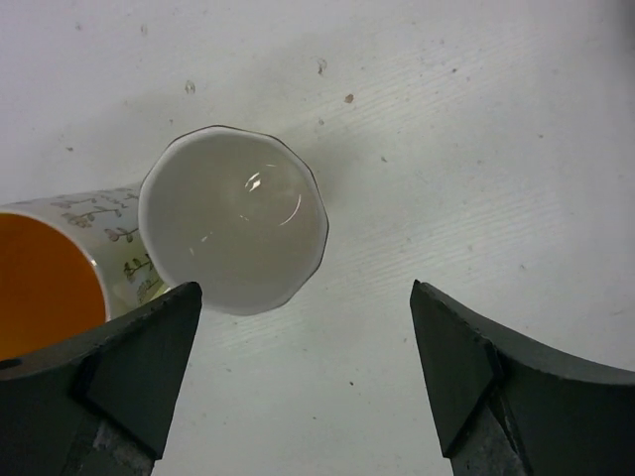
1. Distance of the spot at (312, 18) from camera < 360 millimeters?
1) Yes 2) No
1
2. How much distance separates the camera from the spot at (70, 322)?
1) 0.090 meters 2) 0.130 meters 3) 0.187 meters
3
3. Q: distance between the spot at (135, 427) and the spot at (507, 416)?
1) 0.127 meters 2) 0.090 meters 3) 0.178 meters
2
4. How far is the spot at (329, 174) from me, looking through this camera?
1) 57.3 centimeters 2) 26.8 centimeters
2
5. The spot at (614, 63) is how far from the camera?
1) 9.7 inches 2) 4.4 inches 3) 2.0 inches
1
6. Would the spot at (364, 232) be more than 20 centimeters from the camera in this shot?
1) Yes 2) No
1
